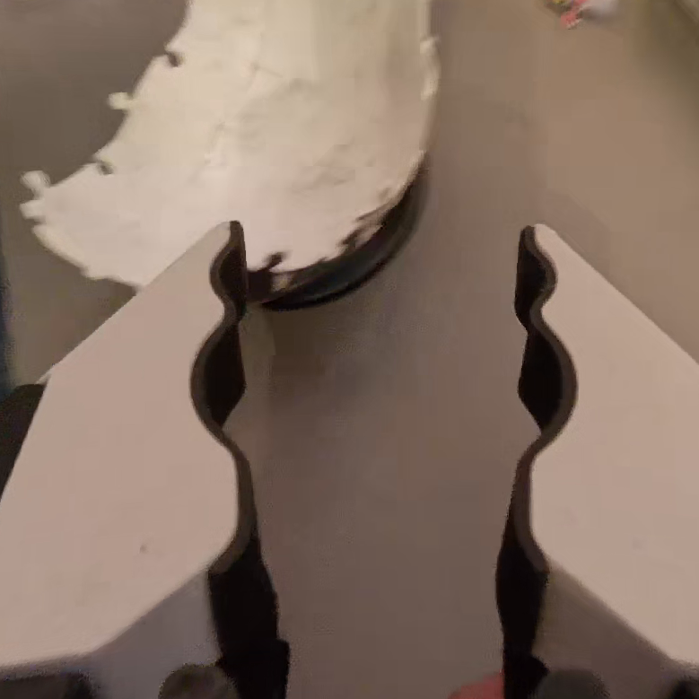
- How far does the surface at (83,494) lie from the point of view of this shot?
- Close to 79 millimetres.
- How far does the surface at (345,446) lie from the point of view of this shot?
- Close to 230 millimetres.
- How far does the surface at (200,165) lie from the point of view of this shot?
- Close to 238 millimetres.
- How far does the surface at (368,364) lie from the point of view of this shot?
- Close to 236 millimetres.
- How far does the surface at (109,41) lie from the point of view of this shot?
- Close to 329 millimetres.
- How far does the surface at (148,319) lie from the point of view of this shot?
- Close to 105 millimetres.
